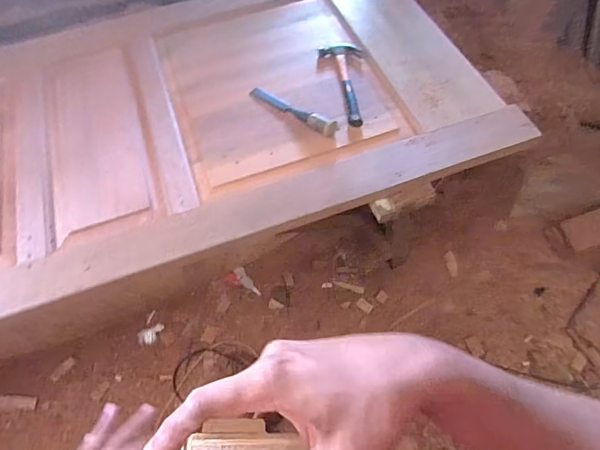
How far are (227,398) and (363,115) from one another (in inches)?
34.26

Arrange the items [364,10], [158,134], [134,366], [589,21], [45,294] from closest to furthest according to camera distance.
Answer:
1. [45,294]
2. [158,134]
3. [364,10]
4. [134,366]
5. [589,21]

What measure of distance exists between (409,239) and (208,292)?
0.828 meters

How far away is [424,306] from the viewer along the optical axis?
164.7 centimetres

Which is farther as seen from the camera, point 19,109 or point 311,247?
point 311,247

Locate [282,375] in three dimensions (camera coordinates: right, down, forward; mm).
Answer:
(-9, 80, 223)

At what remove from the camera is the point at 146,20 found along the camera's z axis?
1.355 m

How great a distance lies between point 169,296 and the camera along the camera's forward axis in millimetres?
1650

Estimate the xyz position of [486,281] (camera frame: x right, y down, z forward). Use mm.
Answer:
(726, 218, 1631)

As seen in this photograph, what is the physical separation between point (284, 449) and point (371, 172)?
0.747 metres

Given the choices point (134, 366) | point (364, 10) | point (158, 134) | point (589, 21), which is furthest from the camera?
point (589, 21)

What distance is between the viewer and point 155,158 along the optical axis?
3.195 feet

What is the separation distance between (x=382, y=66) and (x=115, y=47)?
2.639ft

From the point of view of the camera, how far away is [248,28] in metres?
1.273

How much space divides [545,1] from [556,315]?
1207 mm

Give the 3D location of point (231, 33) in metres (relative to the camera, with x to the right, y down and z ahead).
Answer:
(-0.205, -0.575, 1.262)

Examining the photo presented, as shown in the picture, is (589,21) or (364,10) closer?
(364,10)

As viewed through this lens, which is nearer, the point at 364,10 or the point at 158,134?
the point at 158,134

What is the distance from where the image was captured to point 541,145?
1.612 meters

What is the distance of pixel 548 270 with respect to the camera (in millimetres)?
1619

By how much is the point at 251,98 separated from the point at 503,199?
3.741ft

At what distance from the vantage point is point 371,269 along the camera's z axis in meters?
1.663

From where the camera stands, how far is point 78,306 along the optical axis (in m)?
1.570
